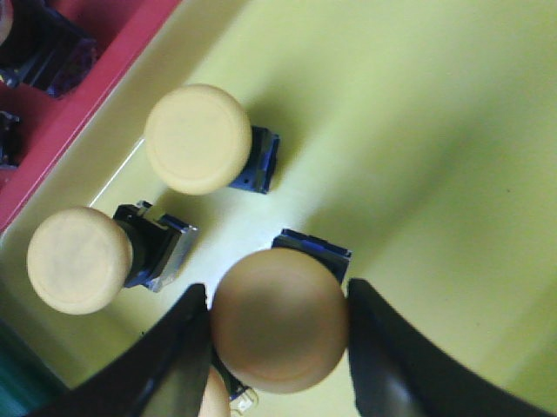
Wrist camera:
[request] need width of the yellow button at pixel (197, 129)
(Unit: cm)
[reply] 3.9 centimetres.
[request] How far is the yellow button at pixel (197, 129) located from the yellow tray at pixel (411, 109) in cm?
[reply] 11.7 centimetres.
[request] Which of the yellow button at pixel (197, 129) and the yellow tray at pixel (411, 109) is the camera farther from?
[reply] The yellow tray.
